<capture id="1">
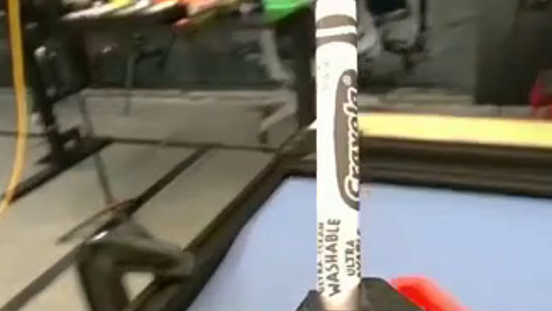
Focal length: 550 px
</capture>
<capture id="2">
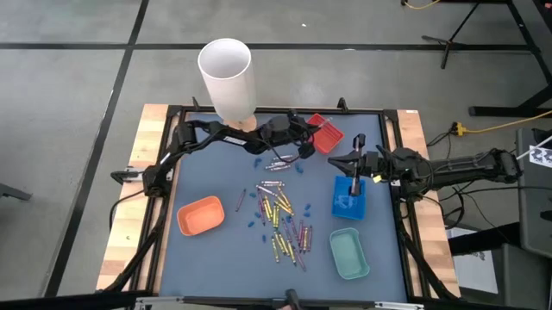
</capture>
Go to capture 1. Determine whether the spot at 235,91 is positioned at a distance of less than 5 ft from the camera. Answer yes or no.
No.
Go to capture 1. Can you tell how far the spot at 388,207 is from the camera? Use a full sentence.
The spot at 388,207 appears at a camera distance of 1.3 ft.
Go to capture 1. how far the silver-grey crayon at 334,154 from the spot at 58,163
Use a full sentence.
The silver-grey crayon at 334,154 and the spot at 58,163 are 9.5 ft apart.
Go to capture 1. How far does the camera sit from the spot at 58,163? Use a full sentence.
The distance between the lens and the spot at 58,163 is 9.1 ft.
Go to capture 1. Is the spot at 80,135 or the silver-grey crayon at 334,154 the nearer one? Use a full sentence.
Between the spot at 80,135 and the silver-grey crayon at 334,154, the one that comes first in depth is the silver-grey crayon at 334,154.
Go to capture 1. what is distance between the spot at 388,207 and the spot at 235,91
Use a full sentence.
Taking depth into account, the spot at 388,207 and the spot at 235,91 are 10.5 ft apart.
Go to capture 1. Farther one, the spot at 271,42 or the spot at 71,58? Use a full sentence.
Between the spot at 271,42 and the spot at 71,58, the greater distance from the camera belongs to the spot at 71,58.
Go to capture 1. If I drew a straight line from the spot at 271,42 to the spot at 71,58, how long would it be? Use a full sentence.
The distance separating the spot at 271,42 and the spot at 71,58 is roughly 3.9 ft.
